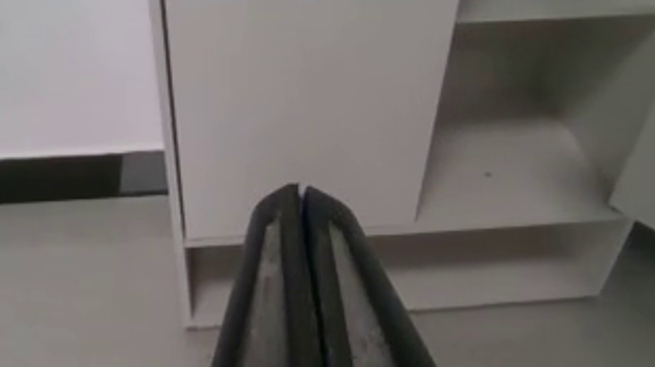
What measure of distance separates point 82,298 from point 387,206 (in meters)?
0.404

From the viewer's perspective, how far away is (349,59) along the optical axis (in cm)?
64.2

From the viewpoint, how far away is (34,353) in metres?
0.766

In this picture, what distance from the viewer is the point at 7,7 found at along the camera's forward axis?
0.823 m

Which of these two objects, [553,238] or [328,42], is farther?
[553,238]

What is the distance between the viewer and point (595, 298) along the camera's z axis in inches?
36.69

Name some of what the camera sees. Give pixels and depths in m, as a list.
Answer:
- cabinet [309, 42]: 0.623 m

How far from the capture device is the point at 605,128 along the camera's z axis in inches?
33.53

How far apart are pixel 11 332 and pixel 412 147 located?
0.525m

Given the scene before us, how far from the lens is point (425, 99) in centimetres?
68.2

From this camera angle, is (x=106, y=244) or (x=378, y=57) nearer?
(x=378, y=57)

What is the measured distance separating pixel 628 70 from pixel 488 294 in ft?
1.019

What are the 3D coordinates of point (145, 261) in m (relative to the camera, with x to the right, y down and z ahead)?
(-0.248, 0.106, 0.899)

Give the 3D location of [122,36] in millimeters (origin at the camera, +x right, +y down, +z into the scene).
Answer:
(-267, -189, 873)

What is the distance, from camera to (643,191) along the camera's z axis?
791mm

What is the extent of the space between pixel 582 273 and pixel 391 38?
0.469 metres

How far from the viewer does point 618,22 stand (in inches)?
32.46
